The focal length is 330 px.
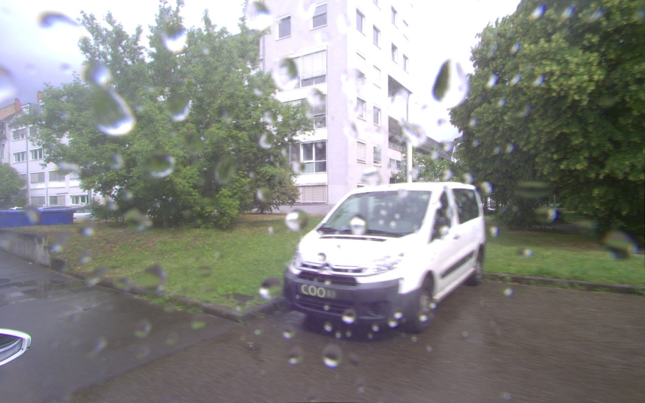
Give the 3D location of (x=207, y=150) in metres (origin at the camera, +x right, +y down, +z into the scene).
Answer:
(-4.21, -2.00, 12.01)

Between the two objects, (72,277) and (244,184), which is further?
(244,184)

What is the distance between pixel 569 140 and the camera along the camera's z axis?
10.2 m

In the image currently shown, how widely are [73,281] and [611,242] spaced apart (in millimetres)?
15579

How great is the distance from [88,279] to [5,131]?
201 ft

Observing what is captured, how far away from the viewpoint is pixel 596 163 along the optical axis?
34.4 ft

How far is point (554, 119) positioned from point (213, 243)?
1106 centimetres

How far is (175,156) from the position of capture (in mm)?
8794

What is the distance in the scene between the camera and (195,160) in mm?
11185

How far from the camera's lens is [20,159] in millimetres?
47758

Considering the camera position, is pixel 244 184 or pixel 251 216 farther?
pixel 251 216

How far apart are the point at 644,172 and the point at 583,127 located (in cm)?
198

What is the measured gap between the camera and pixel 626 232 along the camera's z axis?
10.6 meters

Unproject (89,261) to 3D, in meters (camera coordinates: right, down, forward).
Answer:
(-5.80, 1.29, 8.17)

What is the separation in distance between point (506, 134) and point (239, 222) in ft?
36.2

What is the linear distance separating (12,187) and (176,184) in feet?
153

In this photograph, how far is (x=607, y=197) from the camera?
982 cm

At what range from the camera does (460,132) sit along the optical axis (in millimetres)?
18971

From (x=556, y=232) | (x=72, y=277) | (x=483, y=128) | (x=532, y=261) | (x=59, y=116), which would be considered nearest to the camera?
(x=72, y=277)

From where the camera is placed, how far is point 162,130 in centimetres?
897

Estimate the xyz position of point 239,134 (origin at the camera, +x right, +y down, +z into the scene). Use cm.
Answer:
(-259, -220, 1025)

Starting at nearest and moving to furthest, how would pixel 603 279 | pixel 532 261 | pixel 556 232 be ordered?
1. pixel 603 279
2. pixel 532 261
3. pixel 556 232

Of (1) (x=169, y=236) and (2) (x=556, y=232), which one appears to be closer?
(1) (x=169, y=236)
